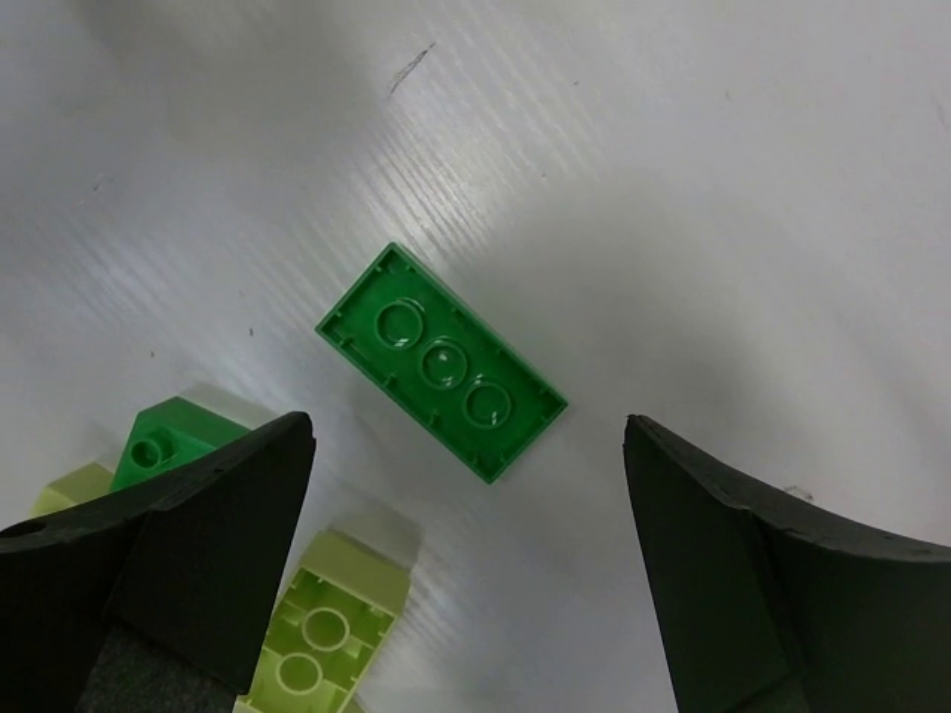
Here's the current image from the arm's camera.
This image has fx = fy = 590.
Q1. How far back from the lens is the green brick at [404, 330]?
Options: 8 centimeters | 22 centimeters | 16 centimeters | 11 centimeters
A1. 16 centimeters

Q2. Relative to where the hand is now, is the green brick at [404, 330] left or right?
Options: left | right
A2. left

